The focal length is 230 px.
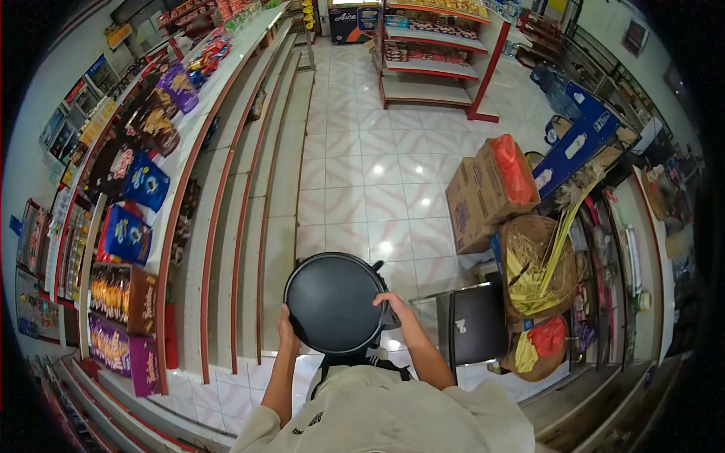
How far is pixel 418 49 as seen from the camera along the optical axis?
159.4cm

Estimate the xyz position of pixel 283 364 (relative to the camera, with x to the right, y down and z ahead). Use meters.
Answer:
(-0.181, 0.337, 0.484)

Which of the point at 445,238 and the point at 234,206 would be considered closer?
the point at 234,206

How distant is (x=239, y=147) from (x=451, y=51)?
6.677ft

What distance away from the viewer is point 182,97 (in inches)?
22.60

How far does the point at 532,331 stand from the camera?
95.9 centimetres

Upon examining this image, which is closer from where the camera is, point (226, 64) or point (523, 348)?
point (226, 64)

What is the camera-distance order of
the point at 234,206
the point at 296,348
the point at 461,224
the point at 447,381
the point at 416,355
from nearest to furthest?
1. the point at 447,381
2. the point at 416,355
3. the point at 296,348
4. the point at 234,206
5. the point at 461,224

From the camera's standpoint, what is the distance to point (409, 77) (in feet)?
5.985

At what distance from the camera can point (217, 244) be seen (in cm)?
85.8

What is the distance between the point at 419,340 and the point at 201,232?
2.503 feet

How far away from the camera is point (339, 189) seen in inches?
66.63

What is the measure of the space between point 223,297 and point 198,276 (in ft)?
0.669

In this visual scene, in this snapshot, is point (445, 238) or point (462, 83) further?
point (462, 83)

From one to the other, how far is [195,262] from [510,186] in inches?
50.28

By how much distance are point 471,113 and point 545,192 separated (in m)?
1.443

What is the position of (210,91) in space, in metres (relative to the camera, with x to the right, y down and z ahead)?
(-0.587, -0.550, 0.674)

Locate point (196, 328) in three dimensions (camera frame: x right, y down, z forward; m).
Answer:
(-0.512, 0.322, 0.562)

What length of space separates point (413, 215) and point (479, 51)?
5.751 feet

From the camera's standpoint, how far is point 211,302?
0.775 meters

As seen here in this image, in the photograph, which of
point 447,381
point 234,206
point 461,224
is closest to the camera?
point 447,381

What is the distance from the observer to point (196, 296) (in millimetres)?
597

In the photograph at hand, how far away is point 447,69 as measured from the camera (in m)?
1.701
